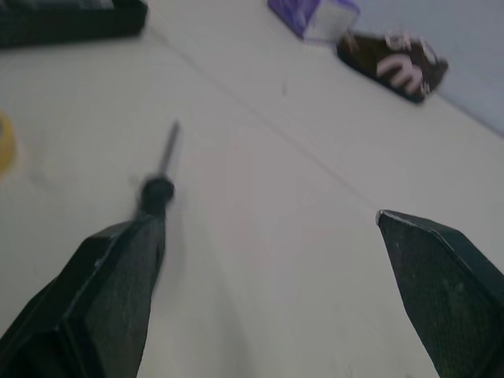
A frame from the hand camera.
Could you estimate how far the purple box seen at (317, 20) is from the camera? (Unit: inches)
19 in
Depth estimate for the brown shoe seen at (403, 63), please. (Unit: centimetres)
45 cm
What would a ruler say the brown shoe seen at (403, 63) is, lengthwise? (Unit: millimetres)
151 mm
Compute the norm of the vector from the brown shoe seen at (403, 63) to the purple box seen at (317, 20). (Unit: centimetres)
15 cm
